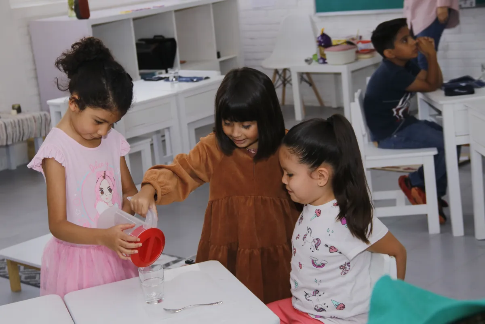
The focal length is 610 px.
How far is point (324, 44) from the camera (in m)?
5.688
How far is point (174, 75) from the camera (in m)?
4.203
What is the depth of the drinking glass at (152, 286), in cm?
136.9
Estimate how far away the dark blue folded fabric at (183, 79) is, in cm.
416.4
